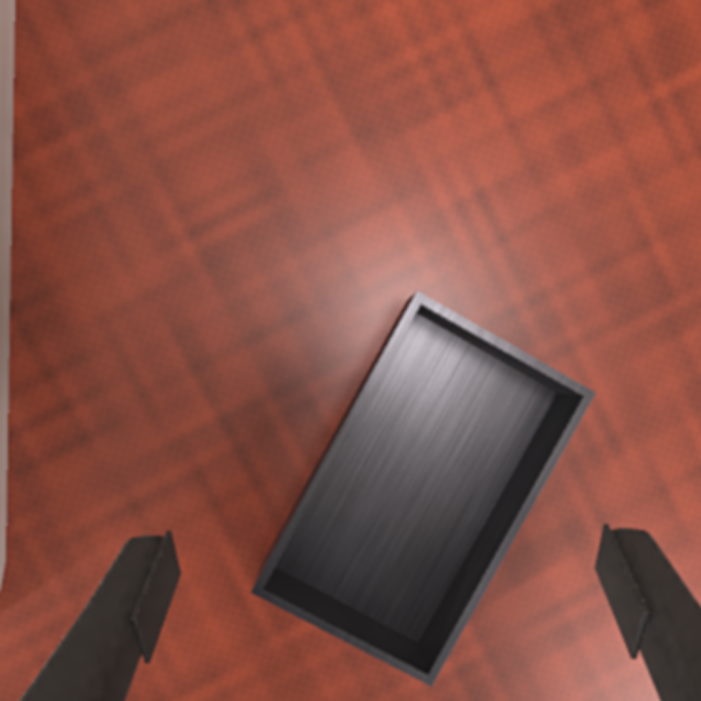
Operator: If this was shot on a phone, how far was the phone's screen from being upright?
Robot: 88 degrees
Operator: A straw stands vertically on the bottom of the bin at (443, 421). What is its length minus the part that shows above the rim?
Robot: 15 mm
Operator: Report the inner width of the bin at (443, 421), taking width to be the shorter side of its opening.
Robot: 37 mm
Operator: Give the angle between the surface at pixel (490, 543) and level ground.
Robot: 89 degrees
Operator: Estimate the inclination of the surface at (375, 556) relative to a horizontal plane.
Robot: 0 degrees
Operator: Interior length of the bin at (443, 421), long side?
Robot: 63 mm
